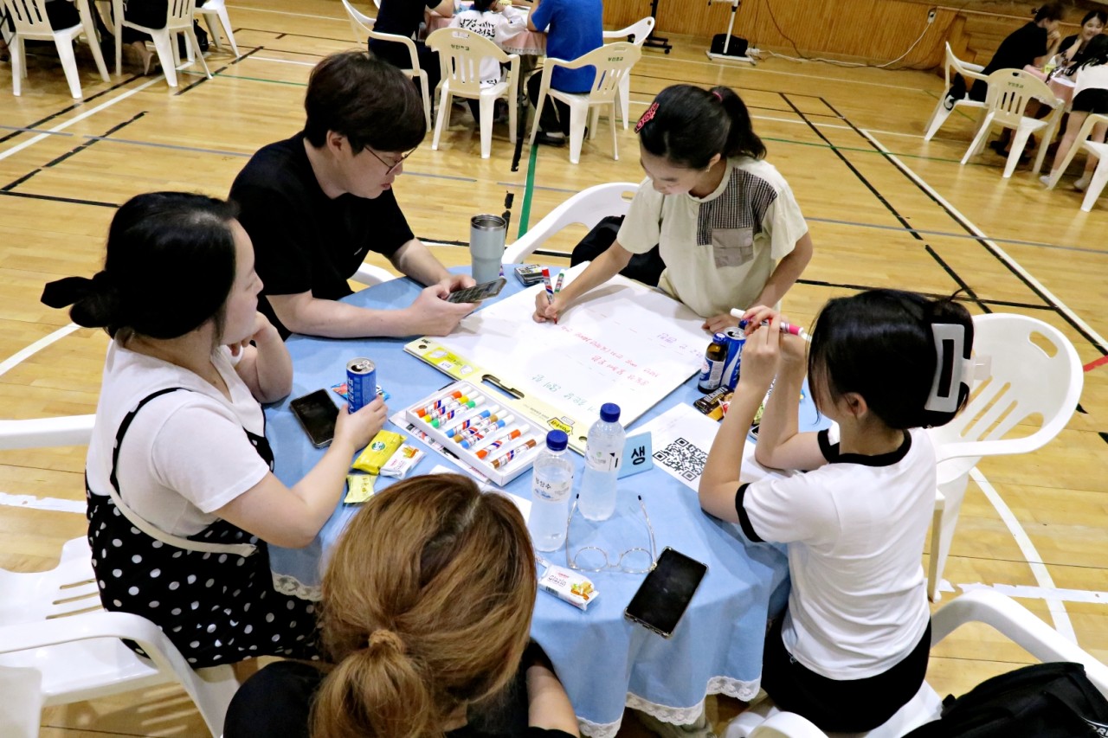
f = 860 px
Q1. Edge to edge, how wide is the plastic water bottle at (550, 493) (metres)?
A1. Around 0.06 m

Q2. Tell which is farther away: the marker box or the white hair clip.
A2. The marker box

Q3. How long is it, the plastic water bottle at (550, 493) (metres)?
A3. Around 0.18 m

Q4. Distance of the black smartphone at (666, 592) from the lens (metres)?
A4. Around 1.31 m

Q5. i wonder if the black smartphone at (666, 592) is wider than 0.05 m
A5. Yes

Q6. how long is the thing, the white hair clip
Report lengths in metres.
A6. Around 0.13 m

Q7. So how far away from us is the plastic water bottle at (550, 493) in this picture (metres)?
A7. Around 1.31 m

